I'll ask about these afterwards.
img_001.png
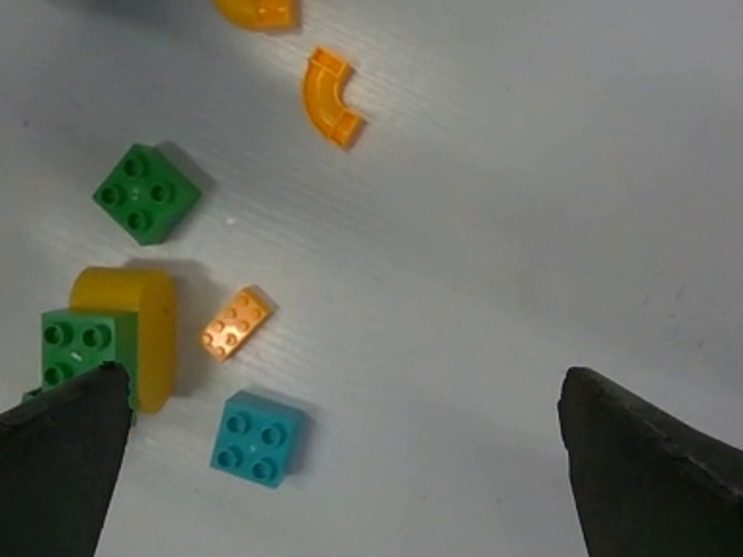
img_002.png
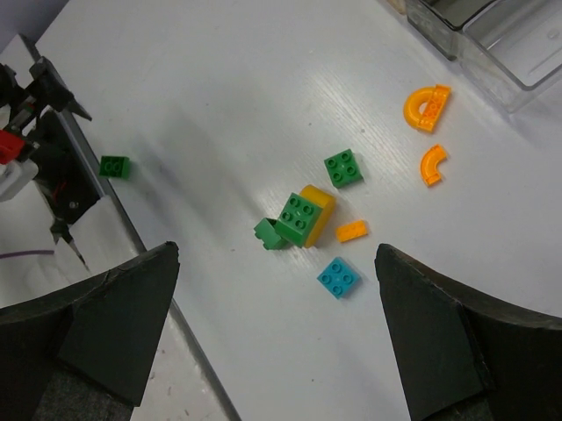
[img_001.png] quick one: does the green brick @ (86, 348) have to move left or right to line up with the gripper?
Right
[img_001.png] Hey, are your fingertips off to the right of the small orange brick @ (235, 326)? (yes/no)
Yes
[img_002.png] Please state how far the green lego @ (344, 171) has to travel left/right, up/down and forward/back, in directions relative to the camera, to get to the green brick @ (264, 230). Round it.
3 in to the left / 3 in down / 1 in forward
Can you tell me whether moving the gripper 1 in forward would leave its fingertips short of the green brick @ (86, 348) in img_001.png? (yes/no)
Yes
